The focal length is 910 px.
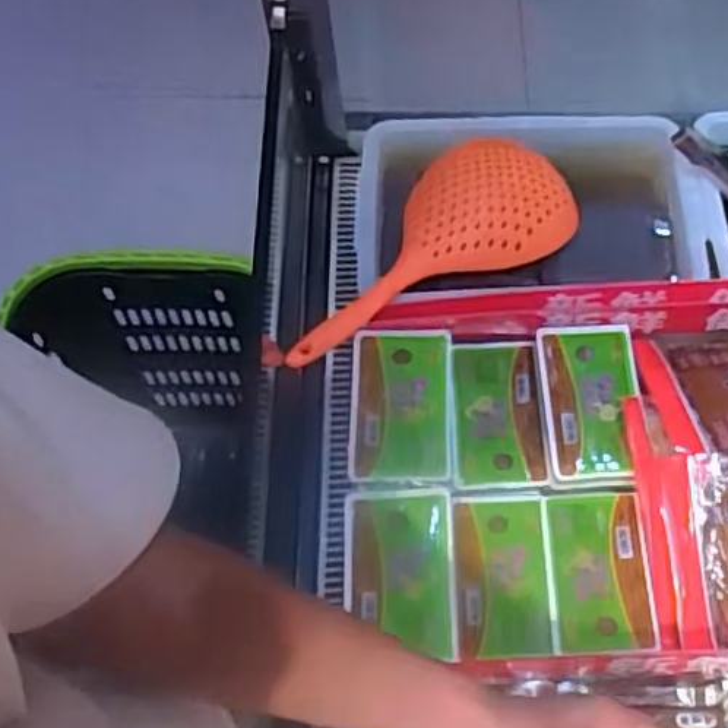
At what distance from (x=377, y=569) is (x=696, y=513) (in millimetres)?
272

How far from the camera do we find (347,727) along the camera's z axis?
1.674 feet

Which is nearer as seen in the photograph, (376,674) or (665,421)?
(376,674)

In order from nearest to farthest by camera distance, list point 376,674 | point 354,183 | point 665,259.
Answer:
point 376,674, point 665,259, point 354,183

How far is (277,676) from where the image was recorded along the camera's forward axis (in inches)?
19.39

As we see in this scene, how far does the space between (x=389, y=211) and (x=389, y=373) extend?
262 mm

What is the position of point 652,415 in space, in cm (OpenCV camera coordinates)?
(25.9, 4.6, 78.8)

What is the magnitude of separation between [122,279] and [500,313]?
647 mm

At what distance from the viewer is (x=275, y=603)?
19.12 inches

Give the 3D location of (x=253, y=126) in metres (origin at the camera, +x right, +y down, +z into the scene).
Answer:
(-0.229, -0.516, 2.062)

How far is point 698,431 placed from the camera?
30.57 inches

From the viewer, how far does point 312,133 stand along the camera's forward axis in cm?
98.0

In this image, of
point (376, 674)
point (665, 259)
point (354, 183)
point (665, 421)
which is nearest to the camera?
point (376, 674)

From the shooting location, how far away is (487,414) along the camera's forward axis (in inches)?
32.99

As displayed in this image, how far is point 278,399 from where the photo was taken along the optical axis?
0.825 meters

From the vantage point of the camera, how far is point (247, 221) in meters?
2.284

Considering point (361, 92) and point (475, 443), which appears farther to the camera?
point (361, 92)

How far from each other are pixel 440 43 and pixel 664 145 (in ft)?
0.807

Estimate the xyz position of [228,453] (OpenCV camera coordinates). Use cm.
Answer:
(-21.9, 15.2, 158.1)

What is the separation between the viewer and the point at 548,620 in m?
0.756

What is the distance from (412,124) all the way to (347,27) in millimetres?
136

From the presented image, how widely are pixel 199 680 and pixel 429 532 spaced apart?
0.306 meters

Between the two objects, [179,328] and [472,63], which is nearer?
[472,63]
